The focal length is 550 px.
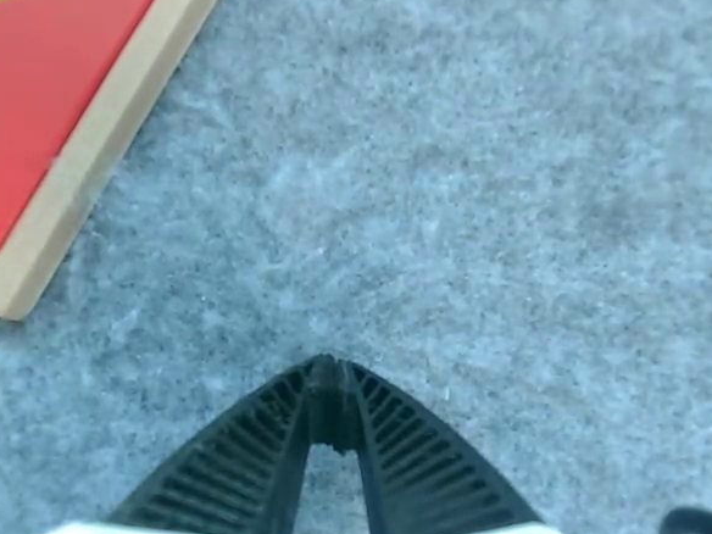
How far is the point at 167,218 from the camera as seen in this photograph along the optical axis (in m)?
0.15

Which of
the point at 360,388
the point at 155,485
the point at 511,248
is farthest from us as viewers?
the point at 511,248

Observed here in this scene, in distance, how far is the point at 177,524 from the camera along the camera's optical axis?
79 millimetres

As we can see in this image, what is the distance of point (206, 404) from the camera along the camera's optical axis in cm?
13.8

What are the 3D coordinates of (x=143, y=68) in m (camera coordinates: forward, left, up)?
(0.146, 0.056, 0.052)

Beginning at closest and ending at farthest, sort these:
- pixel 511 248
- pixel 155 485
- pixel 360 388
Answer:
pixel 155 485 < pixel 360 388 < pixel 511 248

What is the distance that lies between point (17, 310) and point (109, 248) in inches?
1.04

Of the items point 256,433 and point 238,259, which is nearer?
point 256,433

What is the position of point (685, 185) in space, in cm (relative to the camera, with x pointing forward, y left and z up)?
(13.5, -8.2, 2.0)

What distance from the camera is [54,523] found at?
0.14 meters

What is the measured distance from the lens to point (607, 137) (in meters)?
0.14

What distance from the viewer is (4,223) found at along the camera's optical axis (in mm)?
142

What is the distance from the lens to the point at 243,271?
0.14 metres

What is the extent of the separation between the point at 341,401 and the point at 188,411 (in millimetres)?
46

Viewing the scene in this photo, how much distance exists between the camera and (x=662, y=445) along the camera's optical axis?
0.415 ft

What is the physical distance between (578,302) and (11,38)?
0.16 metres

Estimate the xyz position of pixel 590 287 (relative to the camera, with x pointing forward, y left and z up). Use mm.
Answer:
(134, -57, -5)

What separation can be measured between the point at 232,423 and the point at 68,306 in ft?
0.23

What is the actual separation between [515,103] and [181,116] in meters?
0.09

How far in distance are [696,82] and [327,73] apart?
9.5cm

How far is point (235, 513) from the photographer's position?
0.08 meters

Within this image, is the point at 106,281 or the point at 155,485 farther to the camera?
the point at 106,281

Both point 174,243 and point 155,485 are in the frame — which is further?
point 174,243
